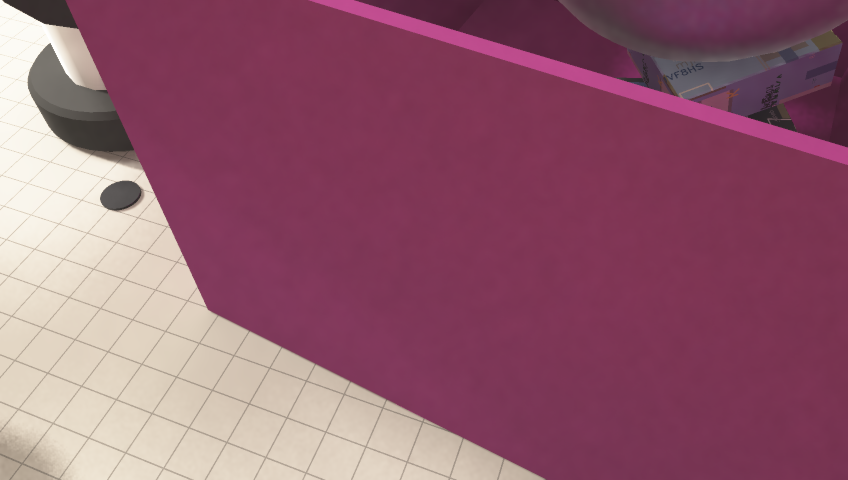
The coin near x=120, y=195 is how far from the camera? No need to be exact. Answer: 42 centimeters
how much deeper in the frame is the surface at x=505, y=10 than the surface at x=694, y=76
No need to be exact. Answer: 22 centimeters
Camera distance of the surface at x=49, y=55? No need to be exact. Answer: 47 centimeters
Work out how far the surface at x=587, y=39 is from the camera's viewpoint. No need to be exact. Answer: 53 centimeters
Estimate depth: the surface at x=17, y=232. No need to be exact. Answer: 41 centimeters
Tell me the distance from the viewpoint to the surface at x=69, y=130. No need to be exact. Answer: 44 centimeters
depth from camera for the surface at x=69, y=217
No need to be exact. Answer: 41 centimeters
